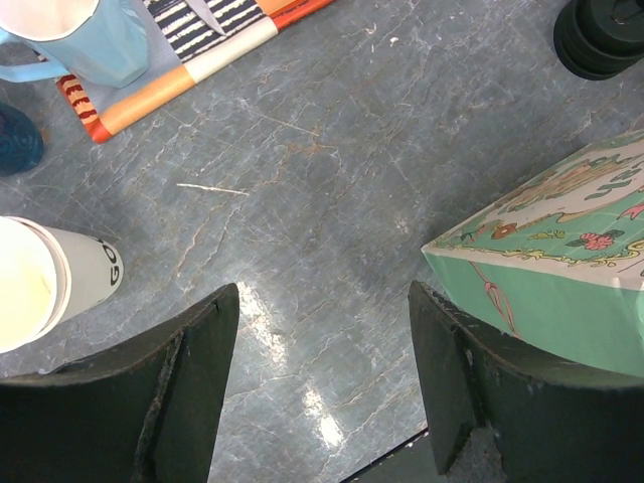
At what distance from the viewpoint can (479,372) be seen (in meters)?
0.08

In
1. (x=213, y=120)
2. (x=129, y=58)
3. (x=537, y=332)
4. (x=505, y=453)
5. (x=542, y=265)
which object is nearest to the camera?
(x=505, y=453)

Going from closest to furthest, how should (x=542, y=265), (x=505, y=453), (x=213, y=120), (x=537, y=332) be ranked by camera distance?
(x=505, y=453) → (x=542, y=265) → (x=537, y=332) → (x=213, y=120)

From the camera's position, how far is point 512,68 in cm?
39.8

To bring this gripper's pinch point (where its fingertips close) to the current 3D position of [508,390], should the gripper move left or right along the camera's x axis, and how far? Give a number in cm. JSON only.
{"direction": "right", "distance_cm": 3.3}

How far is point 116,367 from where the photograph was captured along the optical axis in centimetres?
7.5

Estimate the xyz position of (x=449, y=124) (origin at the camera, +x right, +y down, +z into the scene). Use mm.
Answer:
(122, -119, 394)

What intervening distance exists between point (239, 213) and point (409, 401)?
0.25 m

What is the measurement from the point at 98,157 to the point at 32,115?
72 mm

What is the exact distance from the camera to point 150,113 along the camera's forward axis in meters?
0.38

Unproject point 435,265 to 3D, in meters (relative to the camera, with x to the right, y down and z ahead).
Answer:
(0.101, 0.021, 0.372)

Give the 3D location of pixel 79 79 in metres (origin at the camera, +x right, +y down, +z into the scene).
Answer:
(-0.231, -0.152, 0.363)

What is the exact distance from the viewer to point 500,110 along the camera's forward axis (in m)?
0.40

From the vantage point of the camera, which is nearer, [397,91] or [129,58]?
[129,58]

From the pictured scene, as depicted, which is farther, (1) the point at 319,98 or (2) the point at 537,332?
(1) the point at 319,98

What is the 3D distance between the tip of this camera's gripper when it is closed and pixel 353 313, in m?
0.25

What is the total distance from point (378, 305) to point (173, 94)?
0.28 meters

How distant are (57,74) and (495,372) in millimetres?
401

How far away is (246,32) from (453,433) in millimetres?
383

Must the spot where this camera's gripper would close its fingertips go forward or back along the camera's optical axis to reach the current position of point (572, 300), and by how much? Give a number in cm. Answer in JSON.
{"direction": "forward", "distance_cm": 3.3}

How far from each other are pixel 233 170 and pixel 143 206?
93 mm

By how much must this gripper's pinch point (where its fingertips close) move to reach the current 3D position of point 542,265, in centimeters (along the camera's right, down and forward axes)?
(11.0, -0.7, 4.7)

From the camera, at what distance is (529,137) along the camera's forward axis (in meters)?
0.40

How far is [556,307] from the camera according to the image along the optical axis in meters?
0.20

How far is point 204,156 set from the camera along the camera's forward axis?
0.38m

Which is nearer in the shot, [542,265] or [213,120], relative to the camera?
[542,265]

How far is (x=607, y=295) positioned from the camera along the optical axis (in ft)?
0.51
